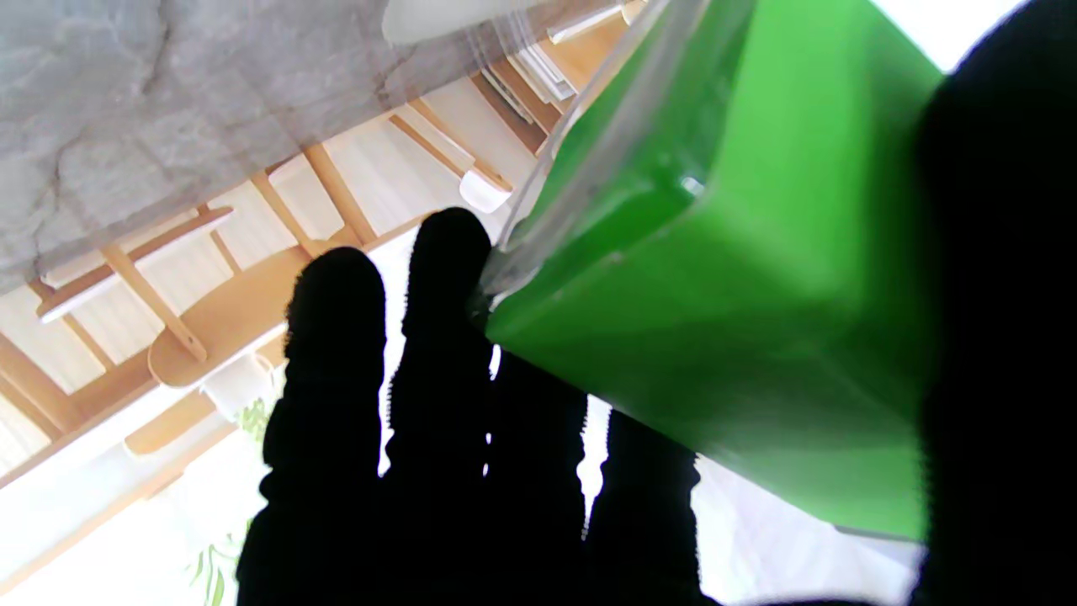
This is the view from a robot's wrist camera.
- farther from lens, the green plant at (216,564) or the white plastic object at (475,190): The white plastic object.
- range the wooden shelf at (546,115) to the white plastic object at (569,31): 134 mm.
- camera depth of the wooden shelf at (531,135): 512 mm.
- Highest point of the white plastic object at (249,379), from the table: 159 mm.
